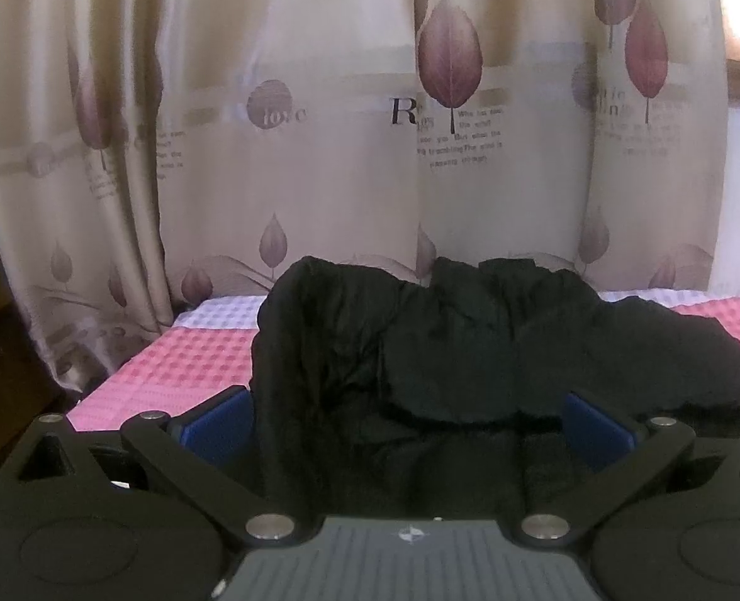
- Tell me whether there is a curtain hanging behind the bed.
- Yes, there is.
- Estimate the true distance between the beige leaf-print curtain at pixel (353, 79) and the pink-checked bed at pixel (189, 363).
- 46.5 cm.
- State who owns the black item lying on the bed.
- I can't tell who owns it from the photo.
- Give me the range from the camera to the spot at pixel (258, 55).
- 63.7 cm.
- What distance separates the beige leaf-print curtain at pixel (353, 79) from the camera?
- 63.7 cm.
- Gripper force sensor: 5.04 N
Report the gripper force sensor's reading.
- 5.04 N
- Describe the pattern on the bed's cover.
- It has a checked pattern in pink and white tones.
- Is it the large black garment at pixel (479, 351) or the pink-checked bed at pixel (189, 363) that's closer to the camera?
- The large black garment.
